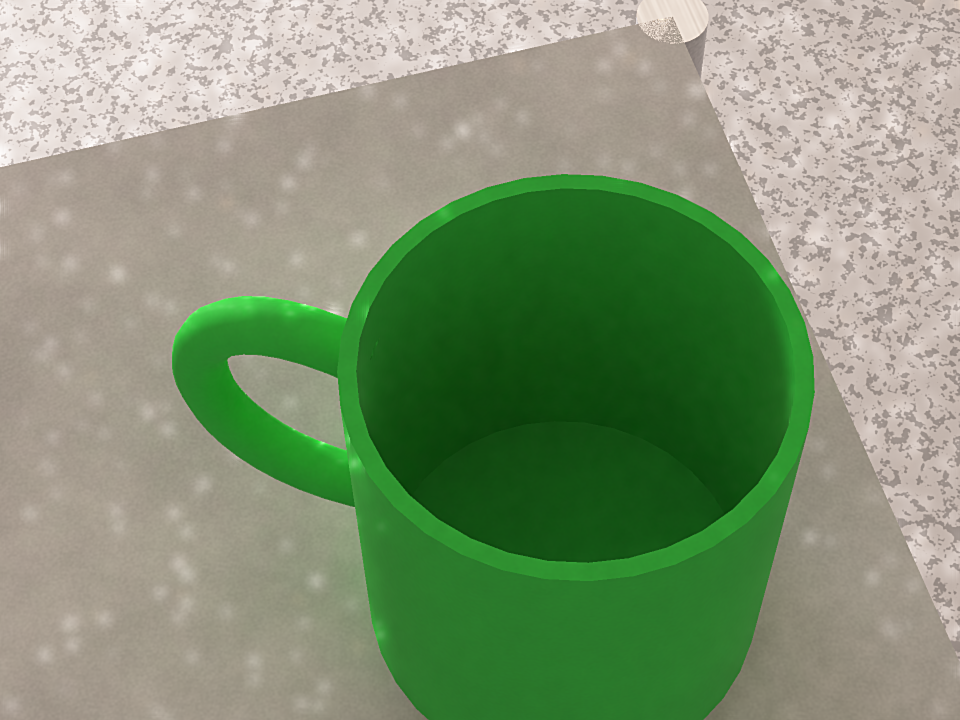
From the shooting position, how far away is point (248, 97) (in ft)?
4.170

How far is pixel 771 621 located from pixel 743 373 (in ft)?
0.192

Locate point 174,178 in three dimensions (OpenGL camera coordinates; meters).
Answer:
(-0.068, 0.040, -0.427)

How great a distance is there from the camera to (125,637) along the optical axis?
36.9 cm

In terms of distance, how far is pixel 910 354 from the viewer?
3.804 ft

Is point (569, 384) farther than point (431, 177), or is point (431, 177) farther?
point (431, 177)

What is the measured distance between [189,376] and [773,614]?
4.76 inches

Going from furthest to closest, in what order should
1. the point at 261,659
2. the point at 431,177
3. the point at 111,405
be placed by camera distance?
the point at 431,177, the point at 111,405, the point at 261,659

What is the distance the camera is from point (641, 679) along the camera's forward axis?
32.1 cm

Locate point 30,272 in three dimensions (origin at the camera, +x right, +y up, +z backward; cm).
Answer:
(-9.7, 1.9, -41.4)

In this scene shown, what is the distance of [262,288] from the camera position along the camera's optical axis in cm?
41.1

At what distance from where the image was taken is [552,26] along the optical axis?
1300 mm

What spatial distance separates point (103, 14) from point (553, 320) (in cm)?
101.8

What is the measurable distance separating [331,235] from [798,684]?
0.139 m

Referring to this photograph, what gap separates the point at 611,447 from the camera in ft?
1.262

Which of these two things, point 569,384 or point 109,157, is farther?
point 109,157

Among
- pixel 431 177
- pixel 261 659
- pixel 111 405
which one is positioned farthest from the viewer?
pixel 431 177

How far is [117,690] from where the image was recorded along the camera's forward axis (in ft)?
1.191

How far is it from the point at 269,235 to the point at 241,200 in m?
0.012

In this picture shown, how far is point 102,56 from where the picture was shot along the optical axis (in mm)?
1291

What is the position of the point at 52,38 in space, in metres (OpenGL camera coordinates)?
(-0.289, 0.217, -1.300)

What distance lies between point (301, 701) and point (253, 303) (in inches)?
3.27
